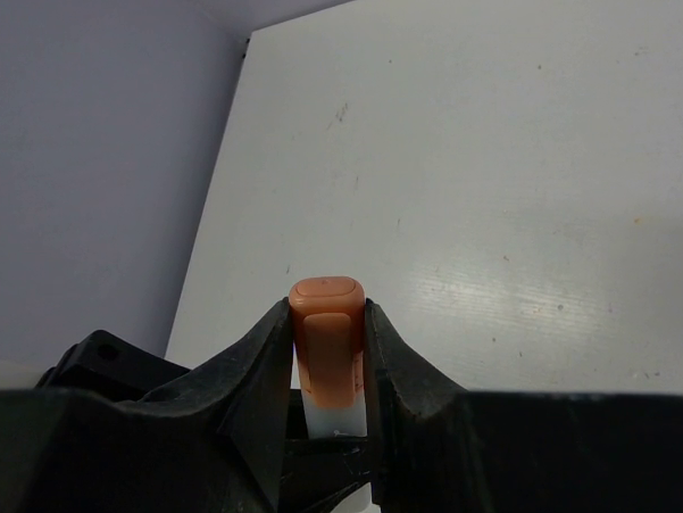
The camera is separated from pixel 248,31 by 0.758 m.
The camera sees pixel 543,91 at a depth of 0.427 m.
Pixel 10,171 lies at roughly 0.562 m from the camera.
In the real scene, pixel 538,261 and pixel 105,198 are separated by 0.586 m, point to point.
